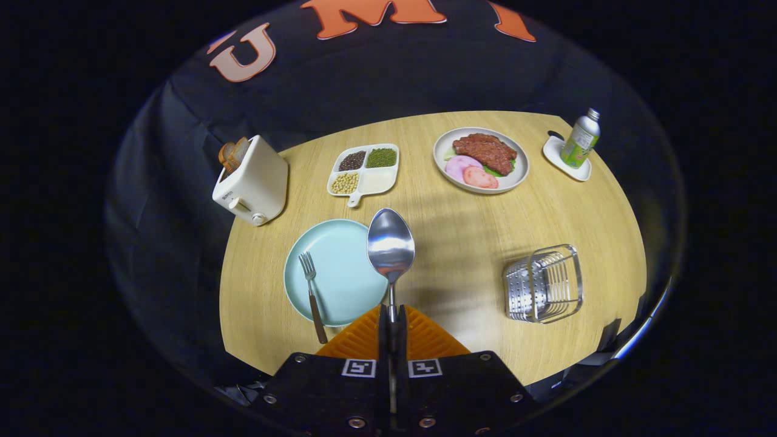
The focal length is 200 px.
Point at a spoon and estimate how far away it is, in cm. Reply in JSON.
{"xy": [390, 238], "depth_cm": 16.0}
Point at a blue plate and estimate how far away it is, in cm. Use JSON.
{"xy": [349, 286], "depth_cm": 32.4}
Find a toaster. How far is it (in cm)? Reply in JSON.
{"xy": [249, 190], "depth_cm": 33.8}
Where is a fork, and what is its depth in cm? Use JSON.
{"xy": [306, 260], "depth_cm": 36.0}
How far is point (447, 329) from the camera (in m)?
0.26
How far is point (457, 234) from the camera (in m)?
0.33
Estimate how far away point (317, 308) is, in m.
0.29
